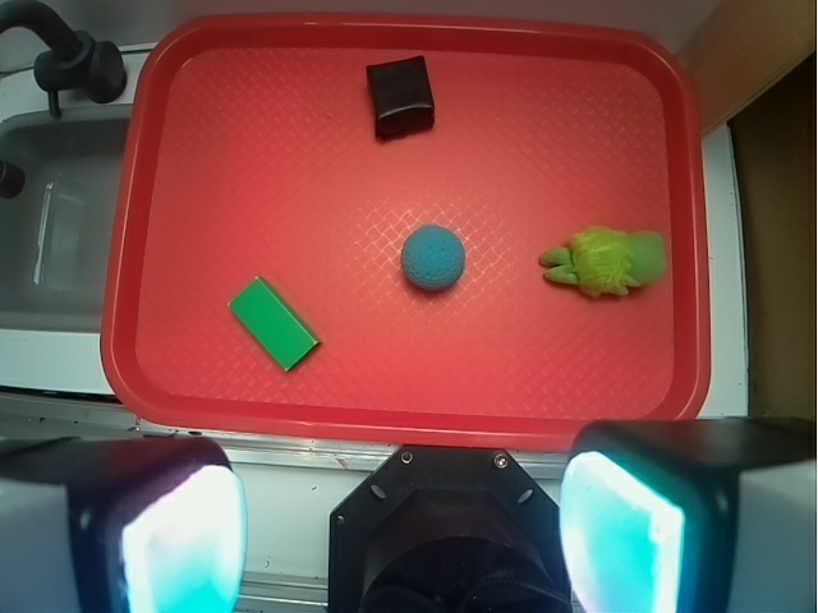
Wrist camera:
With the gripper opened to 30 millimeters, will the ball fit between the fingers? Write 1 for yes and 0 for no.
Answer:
0
